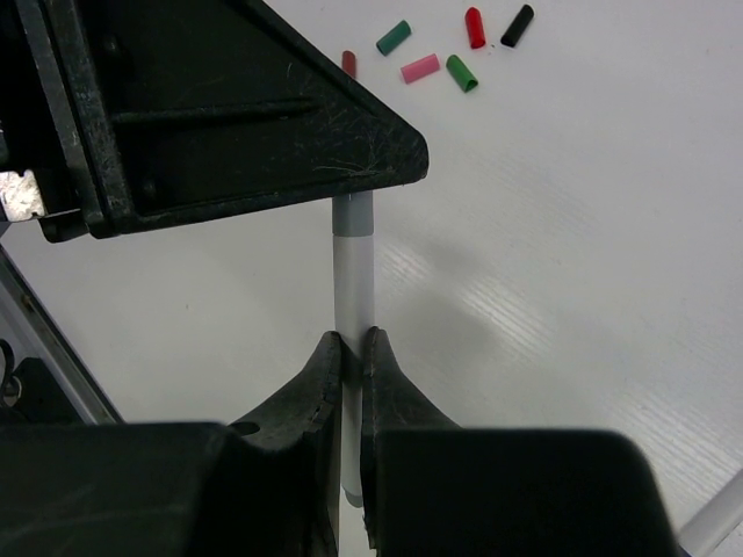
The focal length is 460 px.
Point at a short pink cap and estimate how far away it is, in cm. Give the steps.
Location: (424, 66)
Edges: (403, 76), (437, 61)
Size in the image = √((437 − 403)² + (76 − 61)²) = 37 px
Real size ≈ 2.9 cm
Distance = focal length × real size / size in the image = 460 × 2.9 / 37 = 36.1 cm
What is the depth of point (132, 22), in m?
0.10
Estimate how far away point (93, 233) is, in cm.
9.8
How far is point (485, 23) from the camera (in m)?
0.36
